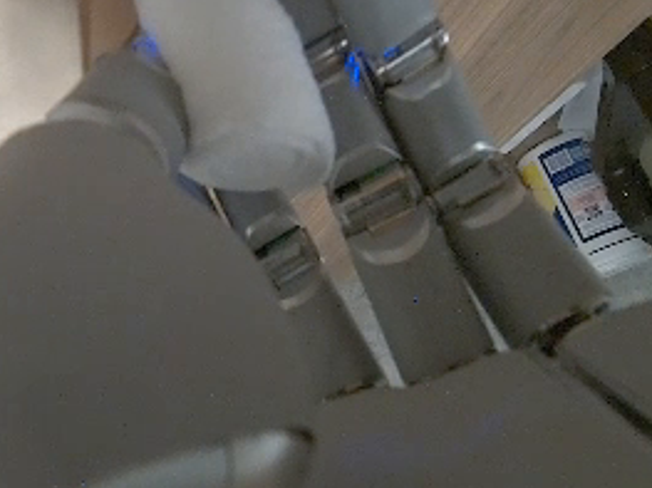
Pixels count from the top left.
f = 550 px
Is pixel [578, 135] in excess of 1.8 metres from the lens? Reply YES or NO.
NO

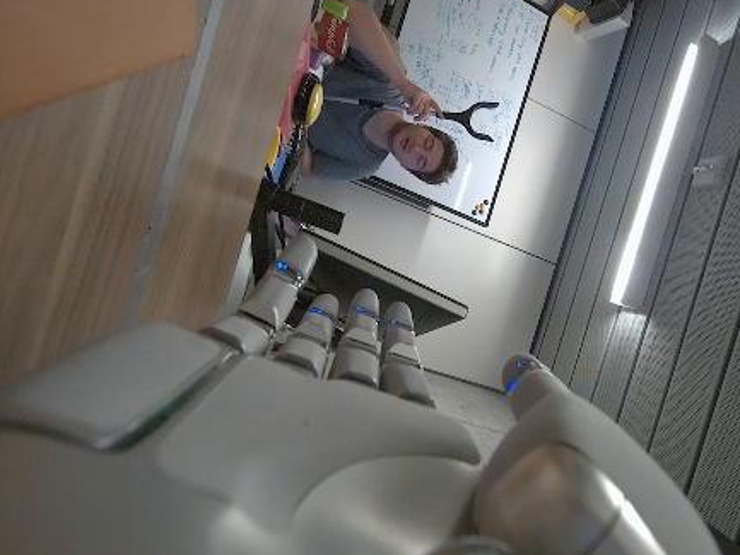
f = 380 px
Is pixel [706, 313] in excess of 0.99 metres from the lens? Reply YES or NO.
YES

